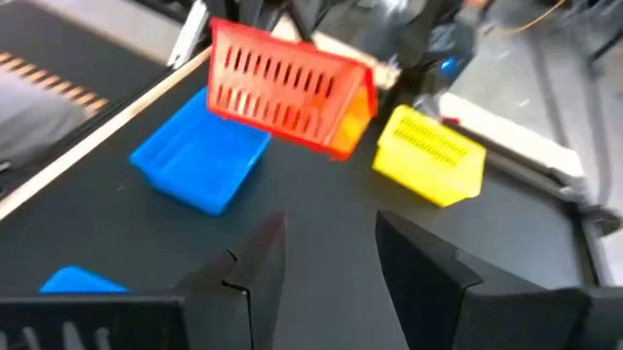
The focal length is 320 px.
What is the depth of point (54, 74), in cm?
144.6
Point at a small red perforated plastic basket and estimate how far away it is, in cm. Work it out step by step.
Location: (295, 90)
Endpoints: (269, 131), (301, 43)
Span in the image = √((301 - 269)² + (131 - 43)²) = 94 px
Actual span ≈ 5.4 cm
Depth = focal length × actual span / span in the image = 320 × 5.4 / 94 = 18.4 cm
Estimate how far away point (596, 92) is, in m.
2.981
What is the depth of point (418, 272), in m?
0.077
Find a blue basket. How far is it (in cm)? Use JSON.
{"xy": [196, 159], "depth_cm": 41.5}
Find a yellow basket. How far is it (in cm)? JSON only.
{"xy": [431, 149], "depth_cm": 51.5}
